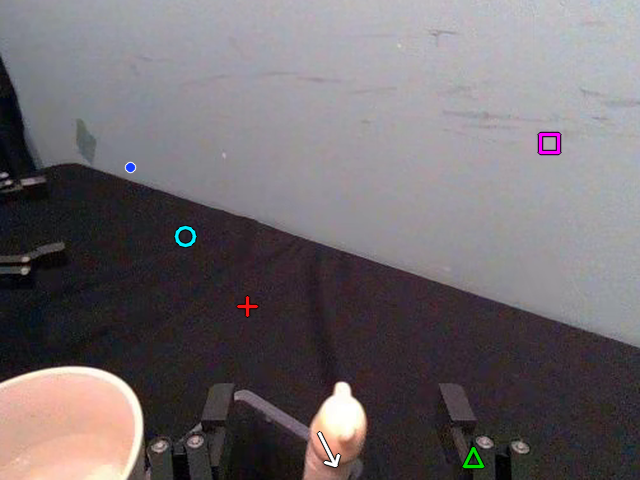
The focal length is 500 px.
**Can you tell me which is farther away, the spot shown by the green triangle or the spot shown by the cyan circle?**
spot shown by the cyan circle

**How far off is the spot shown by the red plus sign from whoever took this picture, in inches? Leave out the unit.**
18.1

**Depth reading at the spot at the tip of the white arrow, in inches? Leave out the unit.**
6.2

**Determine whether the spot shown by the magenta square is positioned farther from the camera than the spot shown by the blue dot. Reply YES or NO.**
NO.

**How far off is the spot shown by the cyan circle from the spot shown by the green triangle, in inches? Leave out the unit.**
19.5

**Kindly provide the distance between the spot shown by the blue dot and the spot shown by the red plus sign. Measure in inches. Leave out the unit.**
15.6

